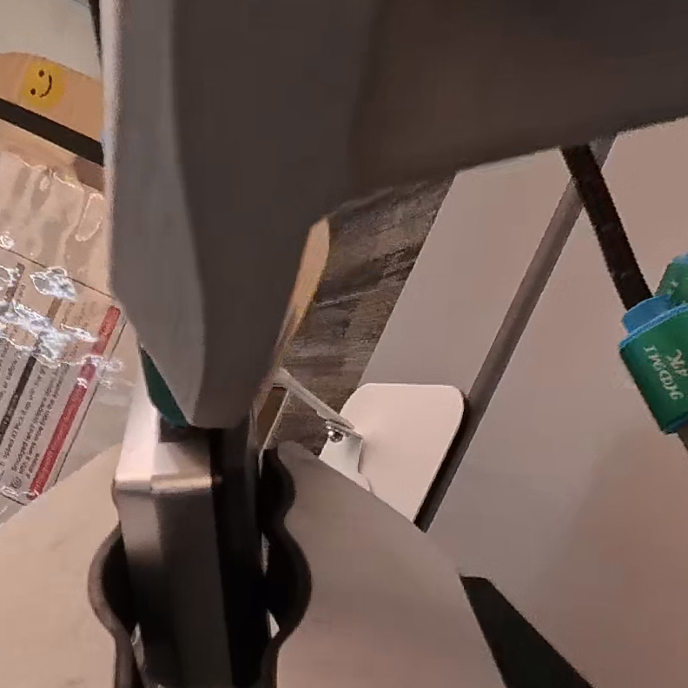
the spot at (662, 174) z distance from camera: 41.2 centimetres
the spot at (129, 468) camera range: 8.4 centimetres
distance from camera to the spot at (671, 254): 37.3 centimetres
the spot at (611, 314) depth: 38.4 centimetres
further back: the spot at (146, 278) or the spot at (82, 260): The spot at (82, 260)
